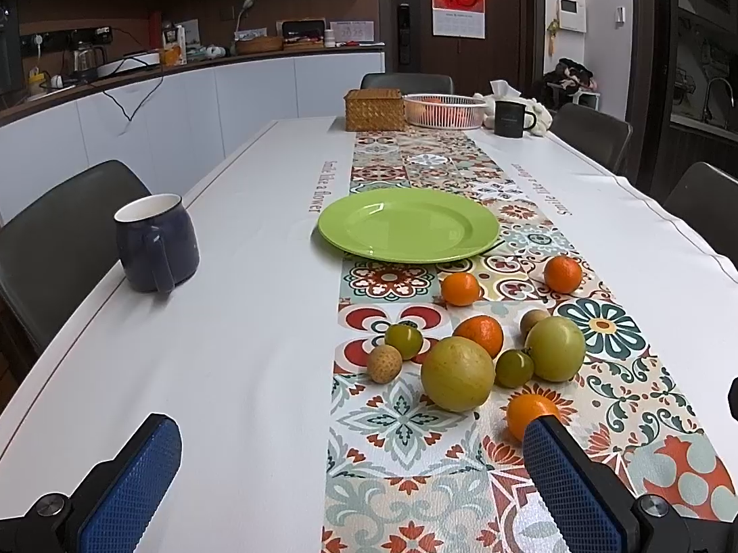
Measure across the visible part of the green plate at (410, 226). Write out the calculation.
Physical size: about 21.6 cm
Opposite edges: (318, 225), (498, 225)
Apparent size = 498 - 318 = 180 px
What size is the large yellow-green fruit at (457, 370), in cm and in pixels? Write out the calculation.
Physical size: about 4.8 cm
Opposite edges: (445, 409), (469, 338)
Apparent size = sqrt((469 - 445)^2 + (409 - 338)^2) = 75 px
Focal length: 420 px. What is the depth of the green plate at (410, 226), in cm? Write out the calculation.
Distance = focal length * physical size / apparent size = 420 * 21.6 / 180 = 50.4 cm
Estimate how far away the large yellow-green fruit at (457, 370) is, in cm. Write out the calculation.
Distance = focal length * physical size / apparent size = 420 * 4.8 / 75 = 26.9 cm
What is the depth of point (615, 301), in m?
0.370
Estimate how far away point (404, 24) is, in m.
2.082
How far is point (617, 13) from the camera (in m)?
1.439
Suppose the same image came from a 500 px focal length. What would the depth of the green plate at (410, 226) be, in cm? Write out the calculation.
Distance = focal length * physical size / apparent size = 500 * 21.6 / 180 = 60.0 cm
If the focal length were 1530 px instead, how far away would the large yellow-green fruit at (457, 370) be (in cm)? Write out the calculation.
Distance = focal length * physical size / apparent size = 1530 * 4.8 / 75 = 97.9 cm
